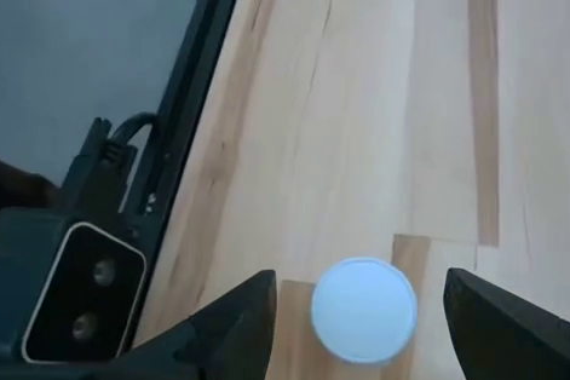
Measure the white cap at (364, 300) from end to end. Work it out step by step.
Actual size: about 2.5 cm
Edges: (364, 258), (364, 363)
Size in the image = 363 - 258 = 105 px
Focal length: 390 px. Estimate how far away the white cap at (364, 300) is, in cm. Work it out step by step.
Distance = focal length * actual size / size in the image = 390 * 2.5 / 105 = 9.3 cm
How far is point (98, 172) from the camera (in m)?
0.140
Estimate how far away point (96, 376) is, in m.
0.035
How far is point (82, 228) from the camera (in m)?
0.120
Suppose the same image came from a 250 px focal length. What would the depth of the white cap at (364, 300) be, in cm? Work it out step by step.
Distance = focal length * actual size / size in the image = 250 * 2.5 / 105 = 6.0 cm
